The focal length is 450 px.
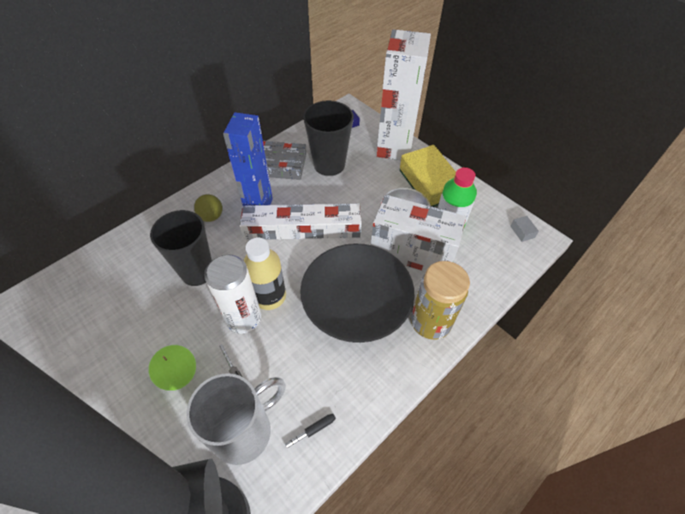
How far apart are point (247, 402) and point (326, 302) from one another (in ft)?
0.603

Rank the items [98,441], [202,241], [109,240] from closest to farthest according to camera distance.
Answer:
1. [98,441]
2. [202,241]
3. [109,240]

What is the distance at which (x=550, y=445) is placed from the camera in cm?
139.0

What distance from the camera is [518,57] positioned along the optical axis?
3.202 feet

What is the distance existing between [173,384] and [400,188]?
481 mm

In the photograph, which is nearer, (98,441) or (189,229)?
(98,441)

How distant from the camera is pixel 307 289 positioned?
668 mm

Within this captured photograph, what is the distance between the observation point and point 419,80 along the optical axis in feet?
2.352

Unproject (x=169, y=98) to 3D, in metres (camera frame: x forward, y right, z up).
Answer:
(0.840, -0.327, 0.298)

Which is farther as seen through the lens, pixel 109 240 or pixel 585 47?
pixel 585 47

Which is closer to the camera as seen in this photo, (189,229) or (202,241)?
(202,241)

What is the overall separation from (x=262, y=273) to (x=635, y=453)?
829 millimetres

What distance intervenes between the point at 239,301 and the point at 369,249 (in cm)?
22.7

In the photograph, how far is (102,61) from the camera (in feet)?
2.351

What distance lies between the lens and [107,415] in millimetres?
585

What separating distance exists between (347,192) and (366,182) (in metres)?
0.044

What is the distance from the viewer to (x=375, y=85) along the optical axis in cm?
243.4

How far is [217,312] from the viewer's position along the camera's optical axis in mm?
673

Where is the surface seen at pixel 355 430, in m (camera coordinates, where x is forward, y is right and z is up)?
(0.578, 0.017, -0.225)

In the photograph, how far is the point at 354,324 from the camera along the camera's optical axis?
65.9 cm

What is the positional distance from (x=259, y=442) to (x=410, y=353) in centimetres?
23.9

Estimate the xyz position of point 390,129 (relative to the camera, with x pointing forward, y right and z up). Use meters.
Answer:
(0.806, 0.086, 0.230)

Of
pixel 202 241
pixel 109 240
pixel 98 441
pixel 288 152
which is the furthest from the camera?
pixel 288 152
